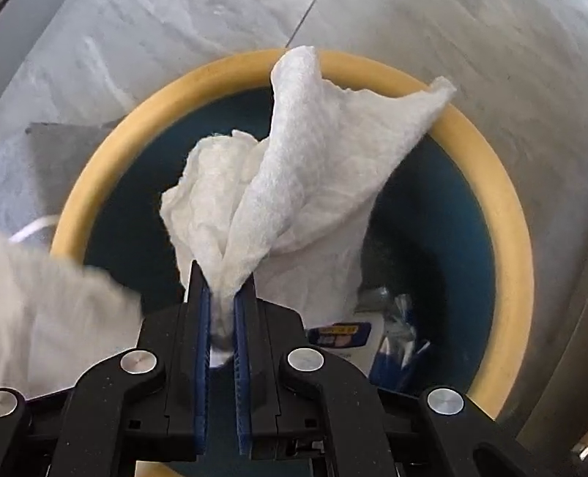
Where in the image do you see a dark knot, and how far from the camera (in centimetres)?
Not in the image
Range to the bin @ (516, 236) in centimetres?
18.9
